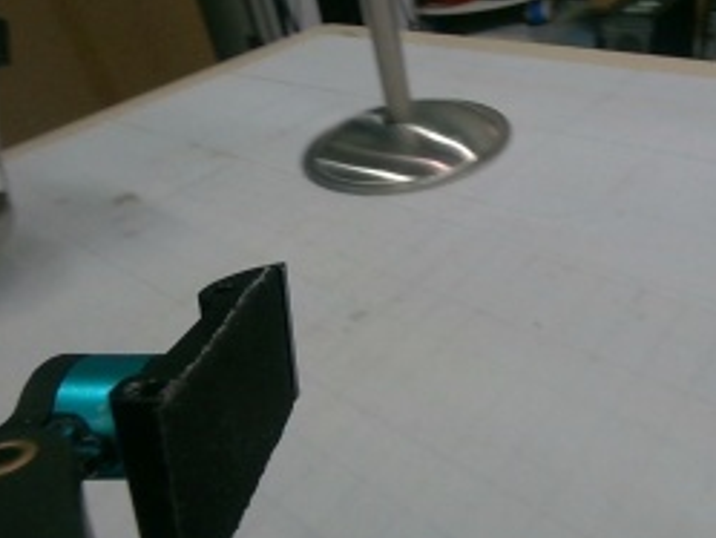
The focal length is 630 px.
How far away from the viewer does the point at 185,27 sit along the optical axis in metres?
2.01

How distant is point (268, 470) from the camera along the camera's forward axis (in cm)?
23.6

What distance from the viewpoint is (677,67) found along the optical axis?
470 mm

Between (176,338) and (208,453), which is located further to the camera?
(176,338)

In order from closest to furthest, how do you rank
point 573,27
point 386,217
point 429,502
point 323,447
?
point 429,502 → point 323,447 → point 386,217 → point 573,27

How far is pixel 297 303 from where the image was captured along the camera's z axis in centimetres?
31.7

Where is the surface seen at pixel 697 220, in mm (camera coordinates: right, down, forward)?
(176, -26, 301)

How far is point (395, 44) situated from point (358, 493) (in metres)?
0.29

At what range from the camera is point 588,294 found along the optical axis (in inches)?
10.75

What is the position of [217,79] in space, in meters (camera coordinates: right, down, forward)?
(-0.138, -0.191, 0.657)

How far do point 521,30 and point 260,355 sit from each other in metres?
3.10

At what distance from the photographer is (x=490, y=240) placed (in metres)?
0.33

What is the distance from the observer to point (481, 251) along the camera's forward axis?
31.9 cm

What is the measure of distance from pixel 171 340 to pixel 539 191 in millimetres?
214

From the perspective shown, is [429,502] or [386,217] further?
[386,217]

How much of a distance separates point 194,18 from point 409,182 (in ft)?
6.06

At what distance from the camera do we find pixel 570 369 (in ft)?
0.79

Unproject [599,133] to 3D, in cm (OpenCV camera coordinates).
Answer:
(16.2, -9.1, 40.1)

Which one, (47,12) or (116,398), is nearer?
(116,398)

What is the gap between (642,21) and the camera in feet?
5.11

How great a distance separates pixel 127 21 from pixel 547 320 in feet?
6.42

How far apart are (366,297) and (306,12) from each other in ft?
5.05

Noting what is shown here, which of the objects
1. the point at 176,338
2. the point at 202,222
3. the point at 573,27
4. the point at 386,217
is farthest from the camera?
the point at 573,27
